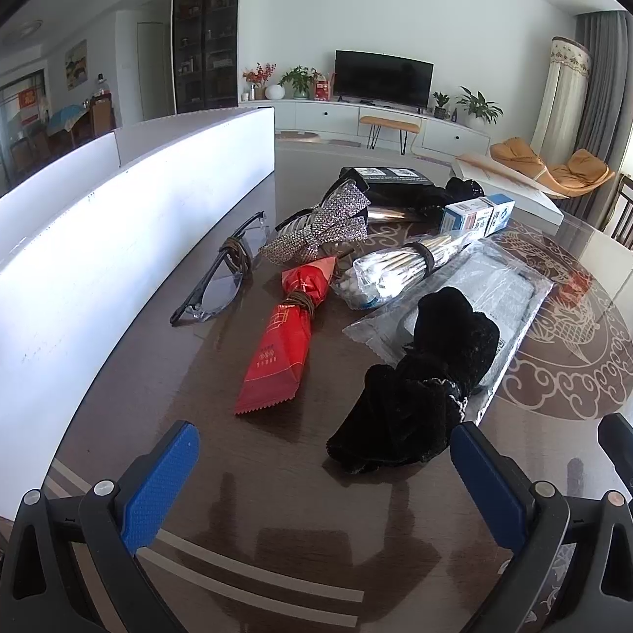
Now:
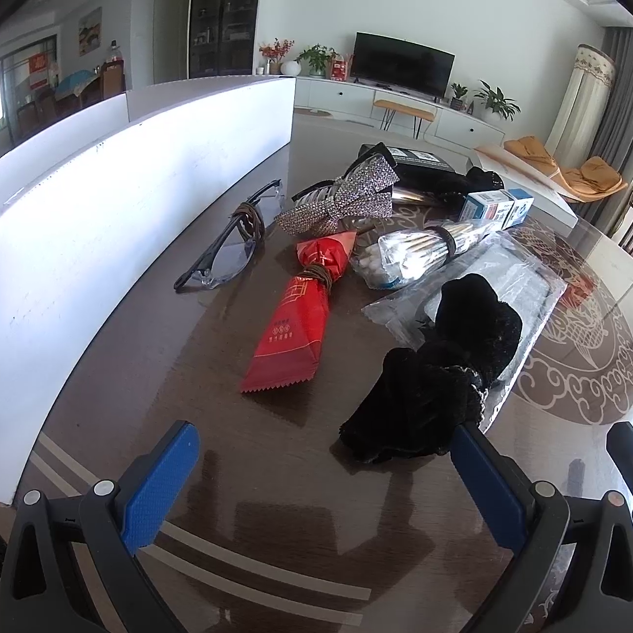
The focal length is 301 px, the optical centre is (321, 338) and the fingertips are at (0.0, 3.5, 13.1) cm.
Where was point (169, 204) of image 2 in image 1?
[160, 244]
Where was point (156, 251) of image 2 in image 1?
[151, 288]
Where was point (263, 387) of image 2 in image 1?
[252, 408]
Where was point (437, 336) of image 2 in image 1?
[416, 350]
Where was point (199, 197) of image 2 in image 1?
[188, 235]
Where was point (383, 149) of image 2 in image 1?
[354, 175]
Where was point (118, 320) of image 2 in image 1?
[119, 355]
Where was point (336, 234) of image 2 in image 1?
[317, 261]
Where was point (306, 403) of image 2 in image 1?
[296, 421]
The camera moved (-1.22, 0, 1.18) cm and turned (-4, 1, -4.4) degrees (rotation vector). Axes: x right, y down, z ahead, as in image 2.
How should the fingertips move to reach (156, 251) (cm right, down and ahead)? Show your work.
In image 1: (151, 288)
Lens distortion: too large to triangulate
Depth: about 18.8 cm
Right of the camera: about -12.0 cm
Down from the camera: about -6.3 cm
From the fingertips = (right, down, depth) - fingertips = (-12.0, -6.3, 18.8) - (0.0, 3.5, 13.1) = (-12.0, -9.8, 5.7) cm
Between the fingers? no
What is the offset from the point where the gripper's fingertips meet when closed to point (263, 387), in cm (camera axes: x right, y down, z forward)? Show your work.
In image 1: (252, 408)
Lens distortion: small
Without the rotation = (252, 408) rotated by (4, -1, 4.4) degrees = (243, 381)
Shift in x = 243 - 263 = -20 px
Pixels from centre = 243 - 321 = -78 px
Depth = (focal length * move right - pixels from centre * move ahead) / shift = (301 * (-1.22) - (-78) * 1.18) / (-20) = (-367.22 - (-92.04)) / (-20) = -275.18 / (-20) = 13.8 cm
Right of the camera = (x - centre x) * depth / focal length = (263 - 321) * 13.8 / 301 = -2.7 cm
Down from the camera = (y - centre y) * depth / focal length = (387 - 338) * 13.8 / 301 = 2.2 cm
From the fingertips = (right, down, depth) - fingertips = (-2.7, 2.2, 13.8) - (0.0, 3.5, 13.1) = (-2.7, -1.3, 0.7) cm
Between the fingers? maybe
